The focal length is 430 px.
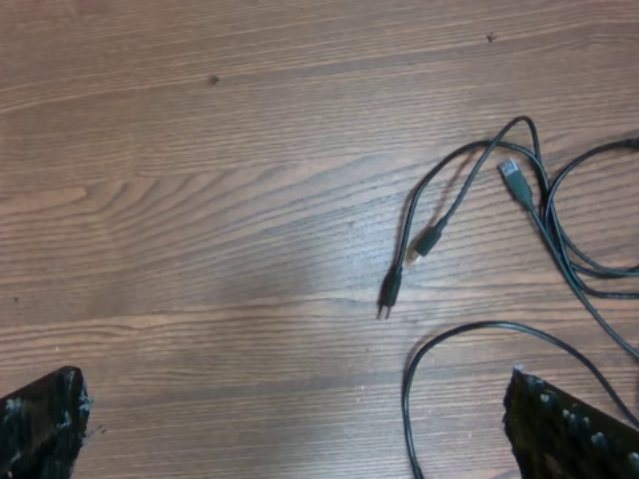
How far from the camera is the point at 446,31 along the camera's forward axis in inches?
16.29

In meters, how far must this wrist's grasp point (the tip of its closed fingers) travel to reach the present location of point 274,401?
0.300

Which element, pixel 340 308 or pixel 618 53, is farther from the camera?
pixel 618 53

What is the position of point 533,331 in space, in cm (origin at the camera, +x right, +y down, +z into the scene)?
(18.5, 8.0, 38.0)

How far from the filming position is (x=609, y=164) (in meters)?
0.398

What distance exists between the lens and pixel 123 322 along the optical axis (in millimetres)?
381

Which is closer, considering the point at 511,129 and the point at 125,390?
the point at 125,390

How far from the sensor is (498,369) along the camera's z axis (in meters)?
0.377

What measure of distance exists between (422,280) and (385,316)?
46 millimetres

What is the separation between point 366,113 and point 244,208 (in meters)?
0.143

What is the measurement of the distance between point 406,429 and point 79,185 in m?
0.368

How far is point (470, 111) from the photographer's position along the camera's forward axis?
0.404 meters

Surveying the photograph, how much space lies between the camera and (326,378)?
0.376 meters

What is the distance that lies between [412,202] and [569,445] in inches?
12.91

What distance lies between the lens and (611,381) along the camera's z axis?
37.6 centimetres

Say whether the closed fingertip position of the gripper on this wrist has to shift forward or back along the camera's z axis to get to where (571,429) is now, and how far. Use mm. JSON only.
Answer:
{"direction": "back", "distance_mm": 20}

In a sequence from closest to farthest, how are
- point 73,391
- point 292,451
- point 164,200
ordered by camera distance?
point 73,391 → point 292,451 → point 164,200

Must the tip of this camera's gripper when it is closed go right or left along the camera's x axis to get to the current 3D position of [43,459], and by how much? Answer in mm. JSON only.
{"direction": "left", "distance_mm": 48}

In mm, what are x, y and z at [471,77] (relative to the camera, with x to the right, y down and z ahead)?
(142, -151, 408)

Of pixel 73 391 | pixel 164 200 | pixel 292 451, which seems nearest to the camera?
pixel 73 391

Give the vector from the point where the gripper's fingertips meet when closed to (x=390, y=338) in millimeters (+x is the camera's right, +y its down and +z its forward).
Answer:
(67, 53, 285)

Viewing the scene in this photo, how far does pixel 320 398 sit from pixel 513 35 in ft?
1.245

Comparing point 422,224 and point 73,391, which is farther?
point 422,224

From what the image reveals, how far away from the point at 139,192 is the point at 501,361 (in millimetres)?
357

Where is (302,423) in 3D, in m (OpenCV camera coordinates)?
(-0.015, 0.159, 0.372)

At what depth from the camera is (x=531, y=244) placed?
39.0cm

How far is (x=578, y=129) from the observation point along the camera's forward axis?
15.83 inches
